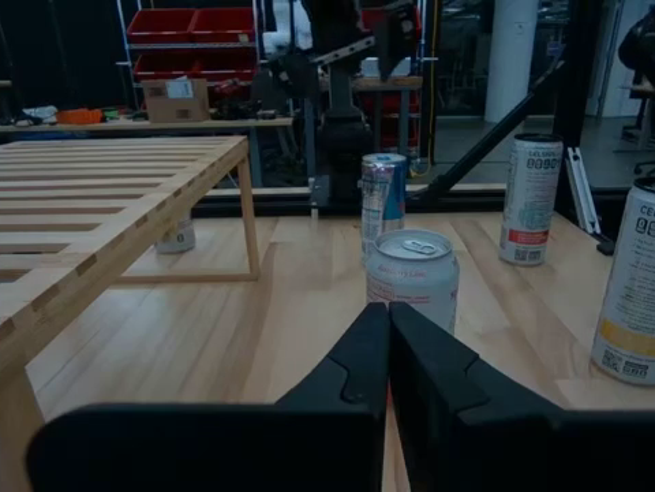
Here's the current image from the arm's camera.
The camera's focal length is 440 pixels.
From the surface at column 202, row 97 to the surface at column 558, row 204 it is 2.74 m.
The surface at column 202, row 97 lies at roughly 3.01 m from the camera.
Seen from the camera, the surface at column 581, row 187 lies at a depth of 0.69 m.
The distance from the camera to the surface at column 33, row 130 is 2.91 m.
